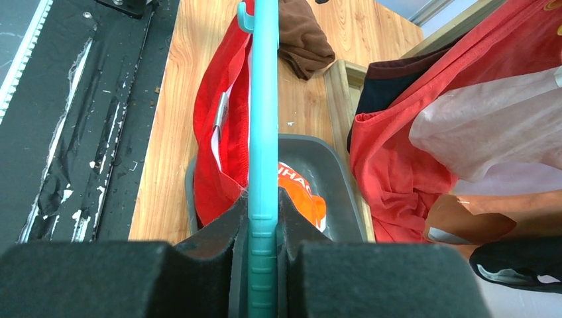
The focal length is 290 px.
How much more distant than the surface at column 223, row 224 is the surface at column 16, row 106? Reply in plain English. The surface at column 16, row 106 is 23.8 centimetres farther back.
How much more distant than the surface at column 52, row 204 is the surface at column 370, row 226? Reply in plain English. The surface at column 370, row 226 is 14.8 centimetres farther back.
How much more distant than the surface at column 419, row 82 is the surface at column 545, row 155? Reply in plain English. The surface at column 545, row 155 is 7.5 centimetres farther back.
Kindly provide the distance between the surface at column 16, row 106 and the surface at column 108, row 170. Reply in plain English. Somewhere around 12.2 centimetres.
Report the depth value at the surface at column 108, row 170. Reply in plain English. Maybe 36.1 centimetres.
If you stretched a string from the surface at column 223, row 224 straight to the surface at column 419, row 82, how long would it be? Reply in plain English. About 35.0 centimetres.
